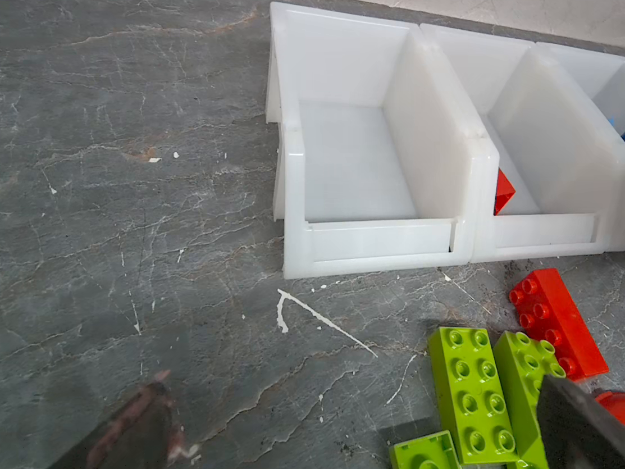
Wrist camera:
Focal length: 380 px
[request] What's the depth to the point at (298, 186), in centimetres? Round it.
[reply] 20 cm
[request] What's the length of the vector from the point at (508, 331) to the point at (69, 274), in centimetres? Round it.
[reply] 25 cm
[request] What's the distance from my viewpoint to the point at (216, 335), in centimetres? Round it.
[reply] 22 cm
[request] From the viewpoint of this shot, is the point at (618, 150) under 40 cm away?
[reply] Yes
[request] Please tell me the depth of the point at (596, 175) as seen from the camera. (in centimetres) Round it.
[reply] 26 cm
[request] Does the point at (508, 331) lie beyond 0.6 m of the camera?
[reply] No
